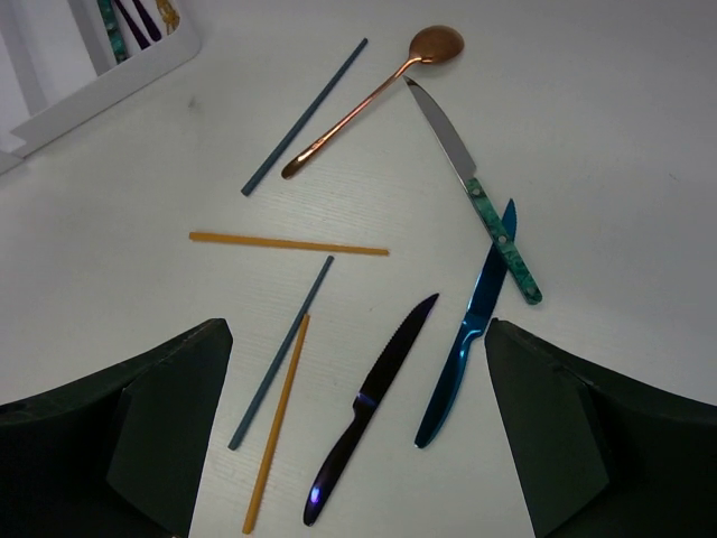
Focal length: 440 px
Input: Please estimate how far the teal handle lies ahead of the gripper tips along its pointing axis. Use meters.
Output: 0.166
Input: How far forward must the end effector still travel before its fingertips come level with the blue knife @ <489, 283>? Use meters.
Output: 0.145
Input: gripper has to go right for the dark purple knife @ <376, 383>?
Output: Yep
Input: gripper pushed 0.2 m where it points... still short of the dark purple knife @ <376, 383>?
Output: Nope
